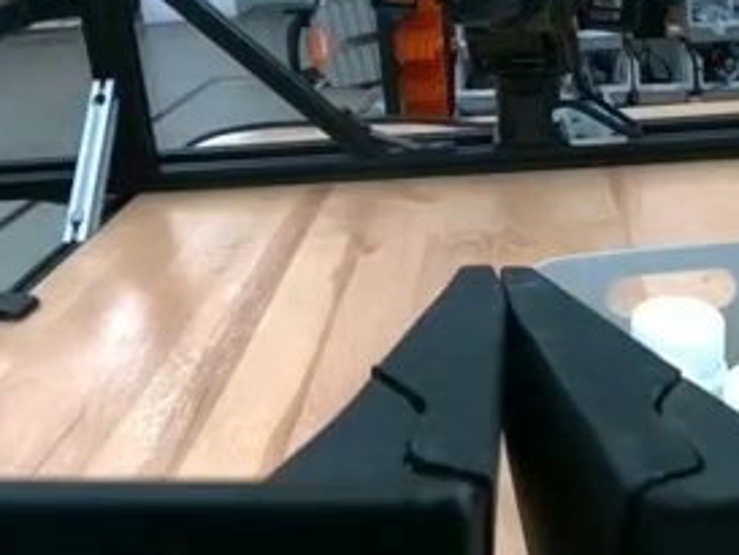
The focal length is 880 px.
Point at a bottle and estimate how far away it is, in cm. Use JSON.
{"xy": [678, 323], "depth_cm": 34.1}
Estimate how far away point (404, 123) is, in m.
0.903
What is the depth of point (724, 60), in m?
2.304
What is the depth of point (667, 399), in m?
0.069
